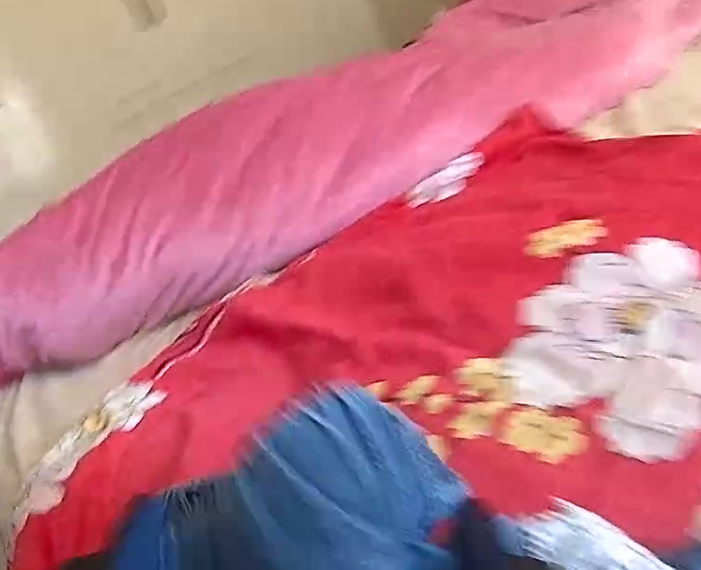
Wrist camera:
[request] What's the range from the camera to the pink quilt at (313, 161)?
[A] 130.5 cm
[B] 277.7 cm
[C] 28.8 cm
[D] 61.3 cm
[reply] D
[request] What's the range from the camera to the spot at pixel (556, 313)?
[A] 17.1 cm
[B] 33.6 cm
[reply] B
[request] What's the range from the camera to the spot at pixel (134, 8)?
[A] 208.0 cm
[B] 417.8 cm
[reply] A
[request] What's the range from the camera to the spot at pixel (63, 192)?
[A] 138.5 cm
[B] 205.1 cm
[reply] B
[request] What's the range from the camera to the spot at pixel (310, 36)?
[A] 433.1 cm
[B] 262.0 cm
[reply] B
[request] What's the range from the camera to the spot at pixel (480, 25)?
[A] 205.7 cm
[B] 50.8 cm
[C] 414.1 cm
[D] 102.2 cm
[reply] D
